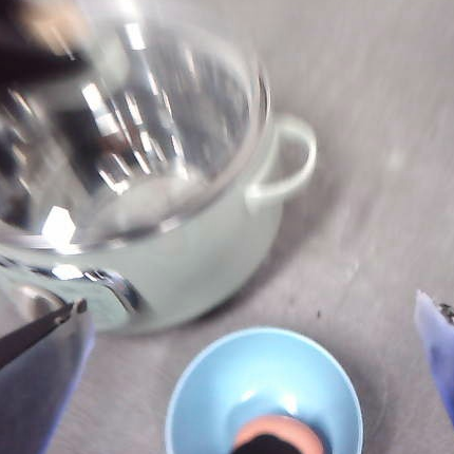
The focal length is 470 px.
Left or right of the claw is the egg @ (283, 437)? That's right.
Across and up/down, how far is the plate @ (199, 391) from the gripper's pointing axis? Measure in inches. Shift 1.6 inches left and 6.0 inches down.
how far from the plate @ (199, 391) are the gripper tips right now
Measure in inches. Around 8.3 inches to the plate @ (199, 391).
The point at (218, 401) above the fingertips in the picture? No.
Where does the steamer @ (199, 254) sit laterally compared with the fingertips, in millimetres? Best guess: 39 millimetres left.
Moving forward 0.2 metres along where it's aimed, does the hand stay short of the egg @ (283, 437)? no
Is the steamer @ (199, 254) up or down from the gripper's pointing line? Shift down.
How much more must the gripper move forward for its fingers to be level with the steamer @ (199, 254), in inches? Still 6.7 inches.
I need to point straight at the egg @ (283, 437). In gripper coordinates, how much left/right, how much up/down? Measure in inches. Go 0.6 inches right and 6.6 inches down.
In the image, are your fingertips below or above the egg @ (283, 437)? In the image, the fingertips are above the egg @ (283, 437).
